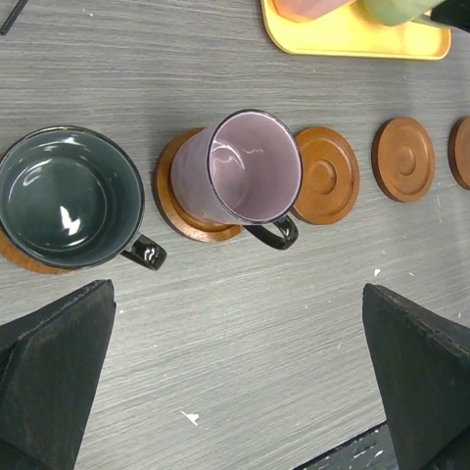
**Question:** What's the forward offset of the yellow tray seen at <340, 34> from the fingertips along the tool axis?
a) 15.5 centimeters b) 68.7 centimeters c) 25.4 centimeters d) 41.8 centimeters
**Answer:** d)

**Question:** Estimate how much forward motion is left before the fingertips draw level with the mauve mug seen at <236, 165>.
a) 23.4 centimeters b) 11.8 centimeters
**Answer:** a)

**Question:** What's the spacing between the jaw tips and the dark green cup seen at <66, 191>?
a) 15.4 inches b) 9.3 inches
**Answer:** b)

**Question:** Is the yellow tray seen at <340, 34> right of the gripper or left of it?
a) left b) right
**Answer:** b)

